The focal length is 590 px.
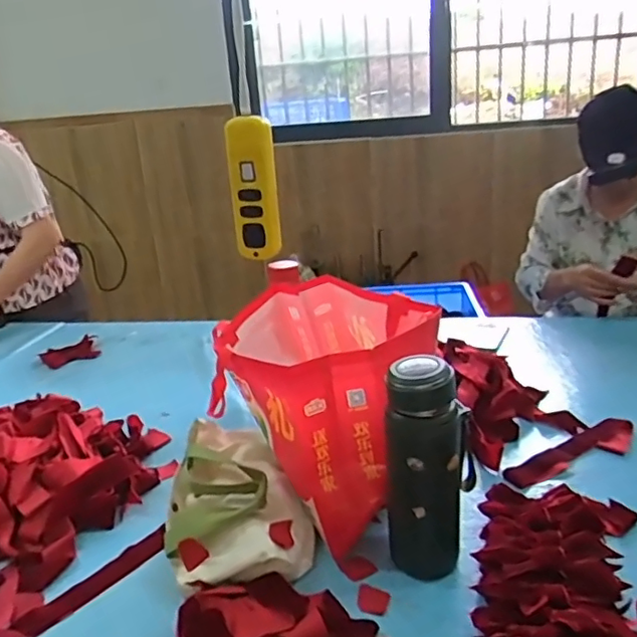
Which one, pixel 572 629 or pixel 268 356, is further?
pixel 268 356

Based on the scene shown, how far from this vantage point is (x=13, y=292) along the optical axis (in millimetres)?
1641

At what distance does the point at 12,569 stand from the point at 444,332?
0.955 m

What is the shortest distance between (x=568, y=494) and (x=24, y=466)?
73.9cm

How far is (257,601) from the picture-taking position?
0.651m

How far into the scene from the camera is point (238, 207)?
0.797 metres

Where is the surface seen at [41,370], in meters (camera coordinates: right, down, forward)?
(-0.678, 0.127, 1.453)

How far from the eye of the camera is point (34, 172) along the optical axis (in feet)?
5.152

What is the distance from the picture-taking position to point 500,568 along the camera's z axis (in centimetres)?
59.0

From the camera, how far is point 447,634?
60.3 cm

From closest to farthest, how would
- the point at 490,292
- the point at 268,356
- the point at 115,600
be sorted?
the point at 115,600 < the point at 268,356 < the point at 490,292

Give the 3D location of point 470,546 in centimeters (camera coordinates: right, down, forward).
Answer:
(18.5, 27.7, 72.2)

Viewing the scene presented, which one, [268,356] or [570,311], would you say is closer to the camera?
[268,356]

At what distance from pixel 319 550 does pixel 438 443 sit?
0.725ft

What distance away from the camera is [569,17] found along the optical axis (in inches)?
98.17

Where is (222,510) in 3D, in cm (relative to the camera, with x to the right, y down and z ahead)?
(-11.6, 23.2, 71.4)

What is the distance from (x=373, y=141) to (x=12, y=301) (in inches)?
68.55

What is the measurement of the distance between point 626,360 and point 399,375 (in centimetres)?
80.9

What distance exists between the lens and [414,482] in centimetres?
64.3

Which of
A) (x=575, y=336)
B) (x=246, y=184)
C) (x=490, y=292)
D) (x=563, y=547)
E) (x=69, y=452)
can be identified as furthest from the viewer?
(x=490, y=292)

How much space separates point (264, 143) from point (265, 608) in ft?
1.801

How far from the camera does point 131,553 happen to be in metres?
0.762
